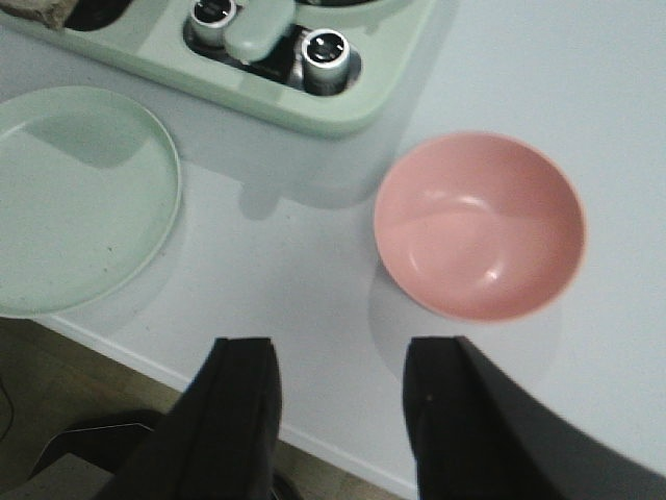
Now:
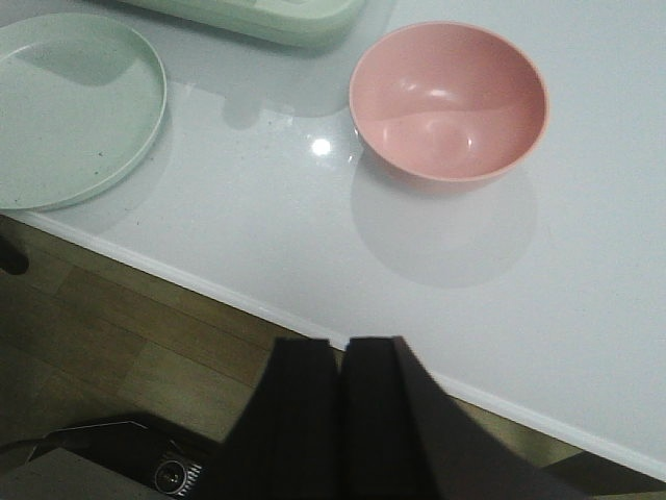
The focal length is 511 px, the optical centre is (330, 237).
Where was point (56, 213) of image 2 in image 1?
[64, 311]
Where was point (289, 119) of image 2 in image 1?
[308, 210]
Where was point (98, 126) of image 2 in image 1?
[107, 215]
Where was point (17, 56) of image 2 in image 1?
[22, 129]
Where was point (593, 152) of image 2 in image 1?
[628, 266]
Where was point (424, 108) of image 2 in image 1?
[450, 214]
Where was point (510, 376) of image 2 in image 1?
out of view
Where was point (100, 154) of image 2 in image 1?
[109, 249]
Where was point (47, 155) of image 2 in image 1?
[54, 247]
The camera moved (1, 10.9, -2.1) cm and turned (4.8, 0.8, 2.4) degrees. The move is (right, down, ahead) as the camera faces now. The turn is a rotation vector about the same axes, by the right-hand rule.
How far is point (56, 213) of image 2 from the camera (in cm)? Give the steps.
In image 1: (64, 311)
Lens distortion: small
Without the rotation = (64, 311) rotated by (-4.8, -0.8, -2.4) degrees = (55, 368)
Disparity in y = 368 − 213 = 155 px
Pixels from centre = 368 − 237 = 131 px
Depth = (focal length × move down − pixels from centre × move ahead) / disparity = (511 × 10.9 − 131 × (-2.1)) / 155 = (5569.9 − (-275.1)) / 155 = 5845 / 155 = 37.7 cm
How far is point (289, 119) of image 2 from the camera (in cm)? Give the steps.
In image 1: (308, 210)
Lens distortion: small
Without the rotation = (308, 210) rotated by (-4.8, -0.8, -2.4) degrees = (301, 254)
Disparity in y = 254 − 119 = 135 px
Pixels from centre = 254 − 237 = 17 px
Depth = (focal length × move down − pixels from centre × move ahead) / disparity = (511 × 10.9 − 17 × (-2.1)) / 135 = (5569.9 − (-35.7)) / 135 = 5605.6 / 135 = 41.5 cm
